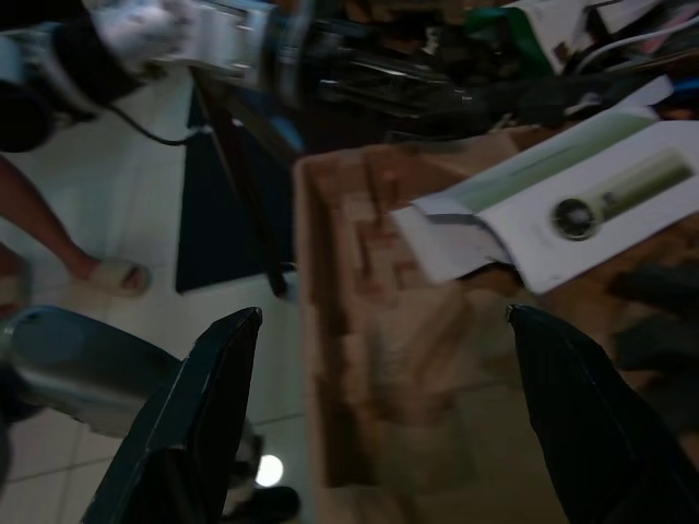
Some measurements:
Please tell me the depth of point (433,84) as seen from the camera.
10.6 in
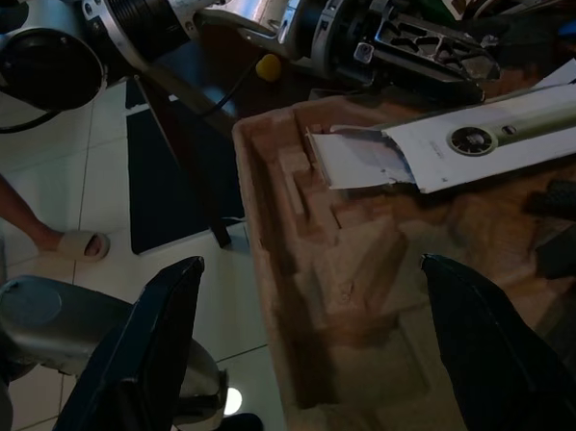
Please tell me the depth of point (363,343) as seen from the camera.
7.5 in
